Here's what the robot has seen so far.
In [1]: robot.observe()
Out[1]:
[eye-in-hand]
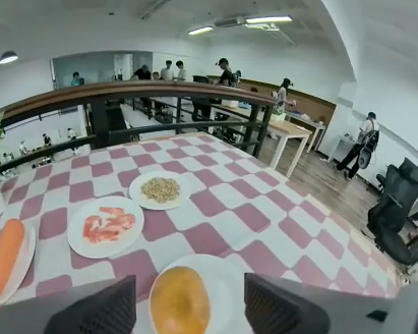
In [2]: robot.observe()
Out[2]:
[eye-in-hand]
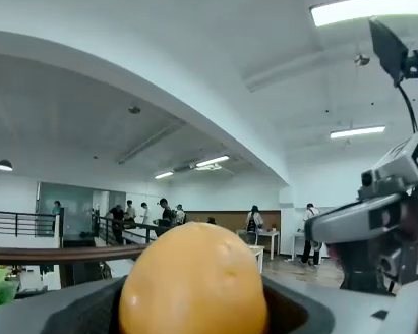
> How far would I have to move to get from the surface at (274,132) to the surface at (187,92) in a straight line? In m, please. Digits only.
2.96
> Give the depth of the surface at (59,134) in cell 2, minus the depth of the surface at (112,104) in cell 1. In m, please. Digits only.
-2.03
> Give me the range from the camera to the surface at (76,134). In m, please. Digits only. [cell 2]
3.74
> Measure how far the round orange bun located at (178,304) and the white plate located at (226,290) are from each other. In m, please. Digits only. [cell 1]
0.10
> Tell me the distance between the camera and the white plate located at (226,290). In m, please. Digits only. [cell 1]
0.19
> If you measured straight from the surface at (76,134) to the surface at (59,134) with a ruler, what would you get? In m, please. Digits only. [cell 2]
0.65
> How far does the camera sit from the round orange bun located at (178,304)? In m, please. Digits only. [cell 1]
0.12
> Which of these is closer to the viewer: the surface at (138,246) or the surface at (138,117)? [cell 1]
surface at (138,246)
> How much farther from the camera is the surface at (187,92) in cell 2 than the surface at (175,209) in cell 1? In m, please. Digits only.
1.04
